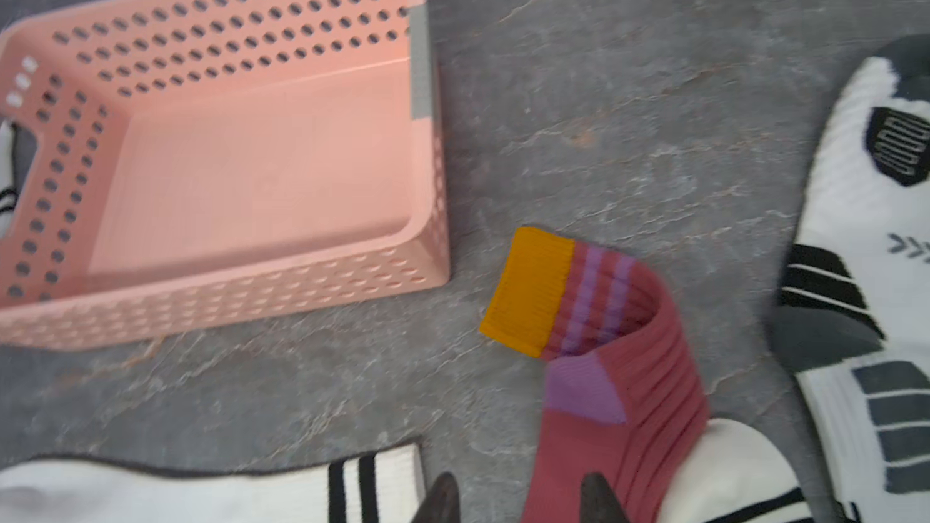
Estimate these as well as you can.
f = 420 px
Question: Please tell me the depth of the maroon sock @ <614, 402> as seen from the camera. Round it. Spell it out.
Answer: twenty-two centimetres

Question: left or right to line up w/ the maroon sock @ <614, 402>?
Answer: right

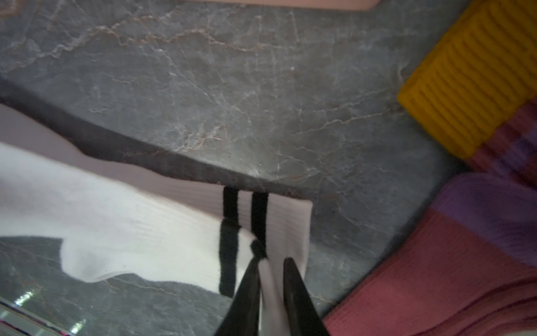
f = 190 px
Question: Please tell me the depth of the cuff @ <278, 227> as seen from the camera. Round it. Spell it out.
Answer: eleven centimetres

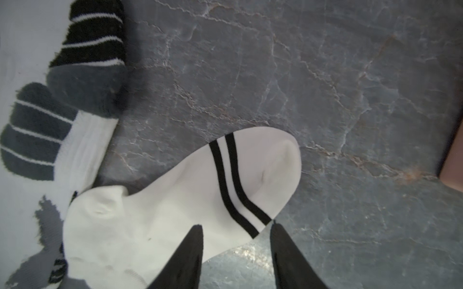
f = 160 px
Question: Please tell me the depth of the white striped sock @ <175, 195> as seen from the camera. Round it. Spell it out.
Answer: twelve centimetres

